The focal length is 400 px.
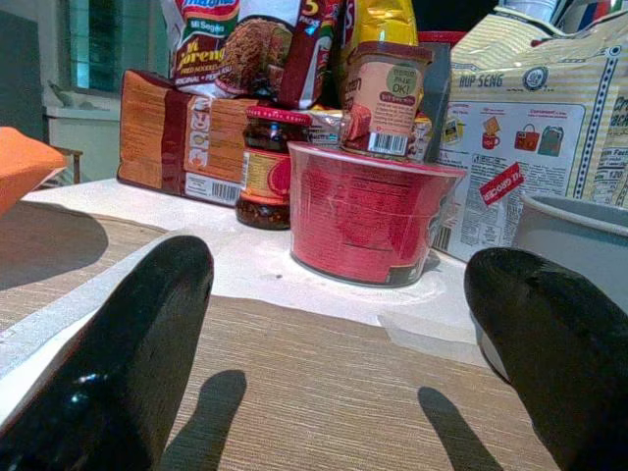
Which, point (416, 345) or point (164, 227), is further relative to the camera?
point (164, 227)

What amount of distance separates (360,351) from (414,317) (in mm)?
60

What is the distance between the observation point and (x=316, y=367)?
0.161m

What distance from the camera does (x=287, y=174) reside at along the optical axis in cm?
34.6

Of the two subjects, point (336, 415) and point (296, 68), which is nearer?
point (336, 415)

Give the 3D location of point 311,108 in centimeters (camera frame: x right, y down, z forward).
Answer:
(-0.4, -11.9, 39.2)

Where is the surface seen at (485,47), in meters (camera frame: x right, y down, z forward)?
(0.145, -0.156, 0.339)

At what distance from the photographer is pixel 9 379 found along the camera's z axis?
5.09 inches

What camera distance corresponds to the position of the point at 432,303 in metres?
0.250

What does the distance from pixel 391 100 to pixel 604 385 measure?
0.808 ft

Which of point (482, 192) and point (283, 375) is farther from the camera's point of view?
point (482, 192)

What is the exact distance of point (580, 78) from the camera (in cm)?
25.2

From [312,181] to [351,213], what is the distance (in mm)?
34

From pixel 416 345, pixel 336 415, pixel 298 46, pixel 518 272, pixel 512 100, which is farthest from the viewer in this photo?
pixel 298 46

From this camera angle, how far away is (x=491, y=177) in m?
0.315

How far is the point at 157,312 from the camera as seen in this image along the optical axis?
6.3cm

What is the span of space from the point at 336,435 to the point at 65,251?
0.636ft

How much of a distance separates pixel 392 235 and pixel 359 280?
0.036 m

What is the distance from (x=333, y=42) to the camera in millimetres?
390

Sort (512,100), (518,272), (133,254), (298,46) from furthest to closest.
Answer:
(298,46), (512,100), (133,254), (518,272)

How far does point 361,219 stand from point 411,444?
14.0 centimetres

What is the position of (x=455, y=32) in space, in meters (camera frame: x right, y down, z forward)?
(0.145, -0.204, 0.411)

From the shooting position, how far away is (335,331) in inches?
7.60
